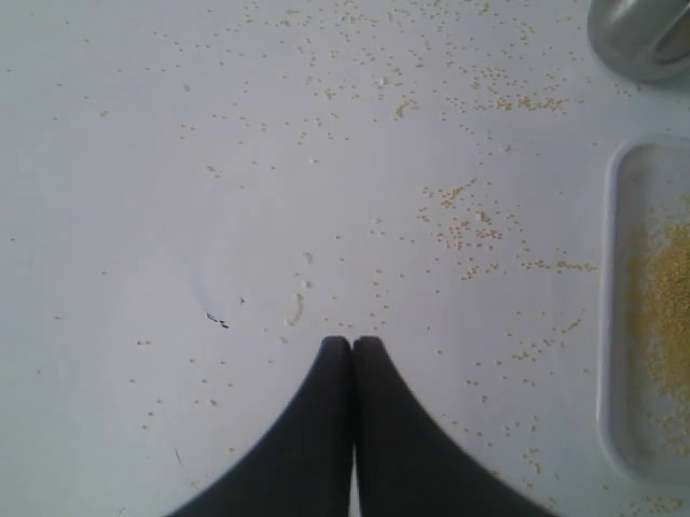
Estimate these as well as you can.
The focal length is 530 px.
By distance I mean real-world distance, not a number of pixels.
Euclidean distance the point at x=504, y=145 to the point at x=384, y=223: 89 mm
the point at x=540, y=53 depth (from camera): 341 mm
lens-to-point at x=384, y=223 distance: 310 mm
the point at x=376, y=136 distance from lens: 326 mm
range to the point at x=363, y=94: 334 mm
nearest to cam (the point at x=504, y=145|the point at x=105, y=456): the point at x=105, y=456
